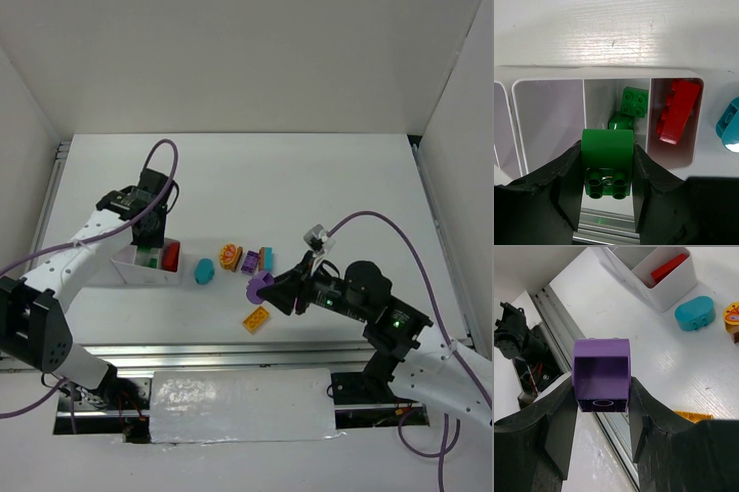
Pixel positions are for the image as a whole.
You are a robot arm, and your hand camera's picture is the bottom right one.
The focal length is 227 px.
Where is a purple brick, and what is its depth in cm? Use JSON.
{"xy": [601, 368], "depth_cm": 12.7}
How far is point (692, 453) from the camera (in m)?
0.04
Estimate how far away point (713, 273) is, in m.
0.42
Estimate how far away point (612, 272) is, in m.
0.57
